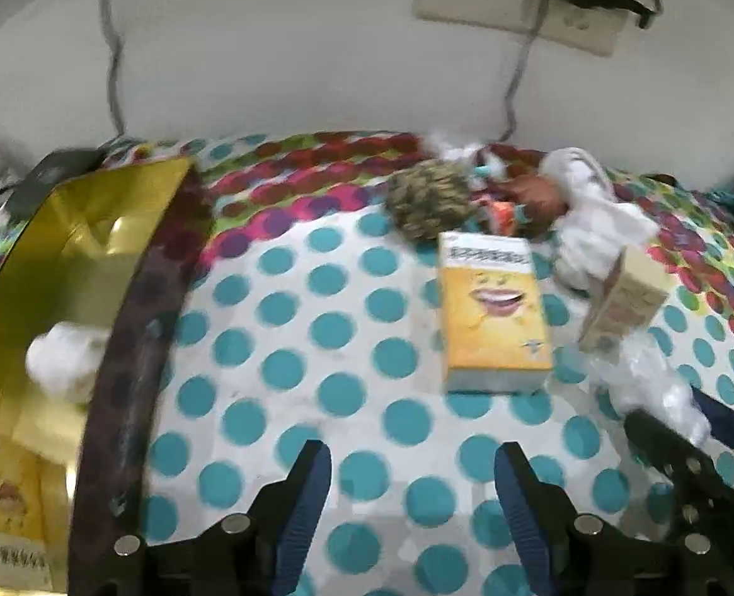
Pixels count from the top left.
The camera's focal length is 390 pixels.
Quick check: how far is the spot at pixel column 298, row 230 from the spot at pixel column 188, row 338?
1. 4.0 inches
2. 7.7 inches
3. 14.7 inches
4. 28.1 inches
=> 1
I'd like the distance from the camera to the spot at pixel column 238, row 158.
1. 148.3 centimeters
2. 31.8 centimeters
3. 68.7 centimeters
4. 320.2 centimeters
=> 2
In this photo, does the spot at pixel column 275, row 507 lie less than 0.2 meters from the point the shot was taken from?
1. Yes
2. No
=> 1
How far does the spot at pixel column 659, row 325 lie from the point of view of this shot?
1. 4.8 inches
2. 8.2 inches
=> 2
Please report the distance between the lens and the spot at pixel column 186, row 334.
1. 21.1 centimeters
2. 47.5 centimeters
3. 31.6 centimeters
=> 1
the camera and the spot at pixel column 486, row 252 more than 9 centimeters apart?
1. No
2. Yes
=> 2
